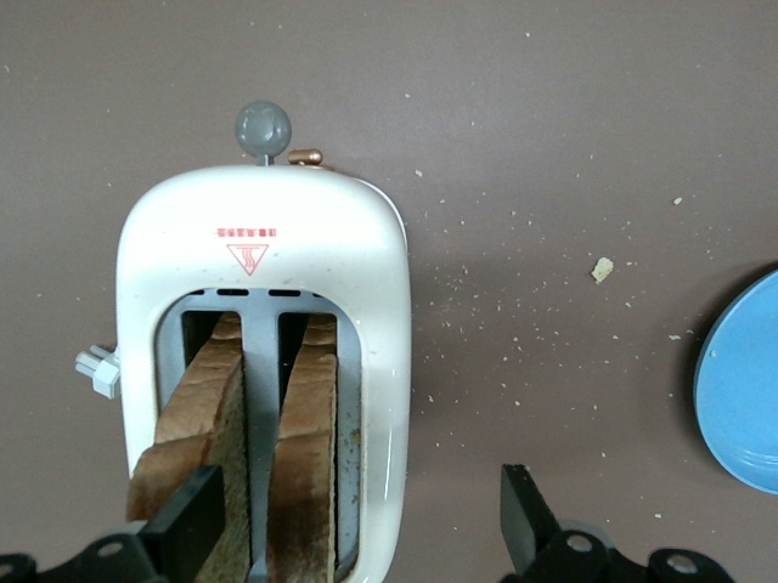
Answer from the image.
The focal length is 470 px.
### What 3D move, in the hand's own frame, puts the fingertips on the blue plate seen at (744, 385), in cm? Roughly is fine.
right by 29 cm, down by 3 cm, forward by 21 cm

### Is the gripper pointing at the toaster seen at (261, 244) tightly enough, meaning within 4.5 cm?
no

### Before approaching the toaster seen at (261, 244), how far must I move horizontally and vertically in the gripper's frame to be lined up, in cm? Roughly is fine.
left by 4 cm, up by 8 cm

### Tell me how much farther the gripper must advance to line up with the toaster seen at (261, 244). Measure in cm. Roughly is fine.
3 cm

